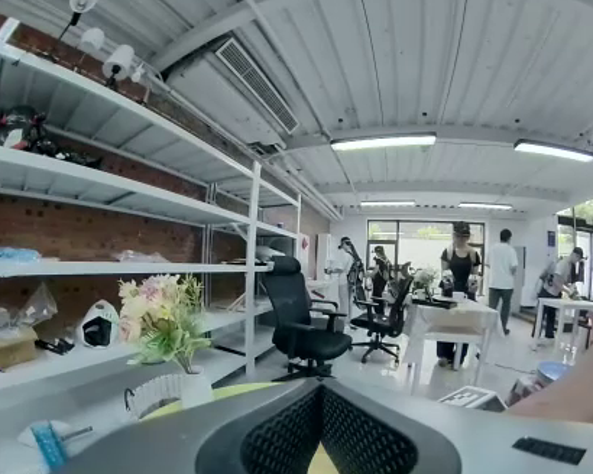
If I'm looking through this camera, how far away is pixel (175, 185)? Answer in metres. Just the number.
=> 2.074
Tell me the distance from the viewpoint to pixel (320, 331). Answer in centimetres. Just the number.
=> 191.6
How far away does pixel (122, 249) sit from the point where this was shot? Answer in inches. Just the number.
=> 62.4
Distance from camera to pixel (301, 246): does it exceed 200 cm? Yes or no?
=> Yes
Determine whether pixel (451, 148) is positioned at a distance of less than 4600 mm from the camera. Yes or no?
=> Yes
